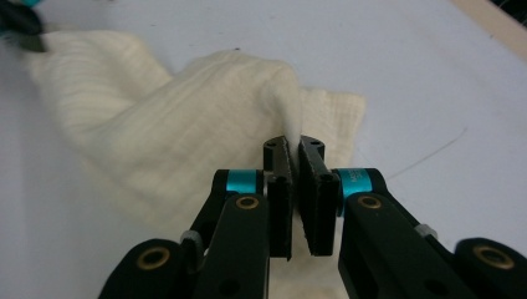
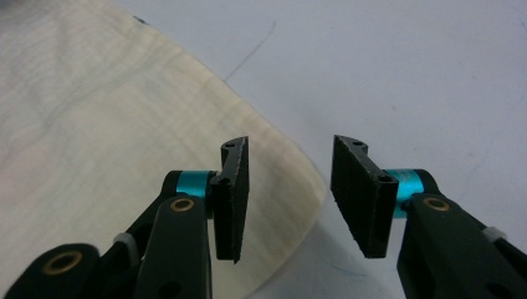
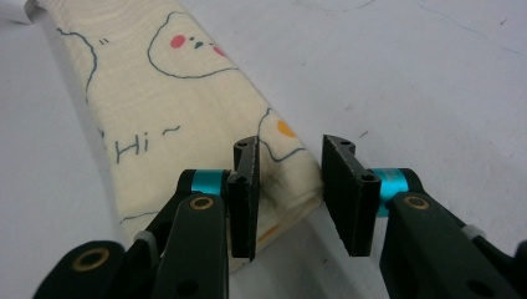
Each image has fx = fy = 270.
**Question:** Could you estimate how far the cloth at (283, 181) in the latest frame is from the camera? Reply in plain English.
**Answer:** From the look of it, the cloth at (283, 181) in the latest frame is 9.3 cm from the camera.

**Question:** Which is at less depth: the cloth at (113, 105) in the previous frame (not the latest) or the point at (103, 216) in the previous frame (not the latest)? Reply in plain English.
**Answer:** The cloth at (113, 105) in the previous frame (not the latest) and the point at (103, 216) in the previous frame (not the latest) differ in depth, and the closer of them is the point at (103, 216) in the previous frame (not the latest).

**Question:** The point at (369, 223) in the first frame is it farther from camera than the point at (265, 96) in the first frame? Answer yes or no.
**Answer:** No

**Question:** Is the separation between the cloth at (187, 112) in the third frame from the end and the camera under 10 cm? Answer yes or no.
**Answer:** No

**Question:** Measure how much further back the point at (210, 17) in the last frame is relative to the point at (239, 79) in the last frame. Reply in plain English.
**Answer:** The point at (210, 17) in the last frame sits deeper in the scene than the point at (239, 79) in the last frame, by 4.6 cm.

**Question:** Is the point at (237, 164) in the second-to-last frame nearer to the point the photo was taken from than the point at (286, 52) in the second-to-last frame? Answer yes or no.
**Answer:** Yes

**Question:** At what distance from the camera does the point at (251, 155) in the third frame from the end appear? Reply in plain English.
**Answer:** From the lens, the point at (251, 155) in the third frame from the end is about 17.6 cm away.

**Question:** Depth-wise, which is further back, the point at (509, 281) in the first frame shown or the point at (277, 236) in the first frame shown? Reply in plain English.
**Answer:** Between the point at (509, 281) in the first frame shown and the point at (277, 236) in the first frame shown, the more distant from the lens is the point at (277, 236) in the first frame shown.

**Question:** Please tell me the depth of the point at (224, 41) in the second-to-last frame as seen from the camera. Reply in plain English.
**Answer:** The estimated depth of the point at (224, 41) in the second-to-last frame from the camera is 17.0 cm.

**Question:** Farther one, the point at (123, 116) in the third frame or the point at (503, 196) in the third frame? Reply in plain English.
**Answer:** Checking the point at (123, 116) in the third frame against the point at (503, 196) in the third frame, the farther from the camera turns out to be the point at (123, 116) in the third frame.

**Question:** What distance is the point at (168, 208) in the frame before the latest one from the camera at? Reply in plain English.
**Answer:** The camera is separated from the point at (168, 208) in the frame before the latest one by 6.7 cm.

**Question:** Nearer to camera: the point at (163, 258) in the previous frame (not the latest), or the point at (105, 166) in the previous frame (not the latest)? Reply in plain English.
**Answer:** Of the point at (105, 166) in the previous frame (not the latest) and the point at (163, 258) in the previous frame (not the latest), the one nearer the lens is the point at (163, 258) in the previous frame (not the latest).

